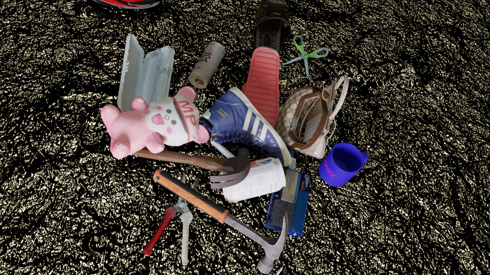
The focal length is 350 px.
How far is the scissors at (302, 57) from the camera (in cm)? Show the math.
Edge pixels: (293, 37), (327, 53)
True size across the view ≈ 11.5 cm
Apparent size = √((327 - 293)² + (53 - 37)²) = 38 px
Depth = focal length · true size / apparent size = 350 · 11.5 / 38 = 105.9 cm
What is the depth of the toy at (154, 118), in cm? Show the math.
Edge pixels: (108, 132), (199, 112)
True size across the view ≈ 20.3 cm
Apparent size = √((199 - 108)² + (132 - 112)²) = 93 px
Depth = focal length · true size / apparent size = 350 · 20.3 / 93 = 76.4 cm
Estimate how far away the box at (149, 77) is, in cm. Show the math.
Edge pixels: (133, 34), (122, 111)
True size across the view ≈ 18.8 cm
Apparent size = √((133 - 122)² + (111 - 34)²) = 78 px
Depth = focal length · true size / apparent size = 350 · 18.8 / 78 = 84.4 cm
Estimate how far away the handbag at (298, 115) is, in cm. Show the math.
Edge pixels: (300, 88), (300, 151)
True size across the view ≈ 15.3 cm
Apparent size = 151 - 88 = 63 px
Depth = focal length · true size / apparent size = 350 · 15.3 / 63 = 85.0 cm
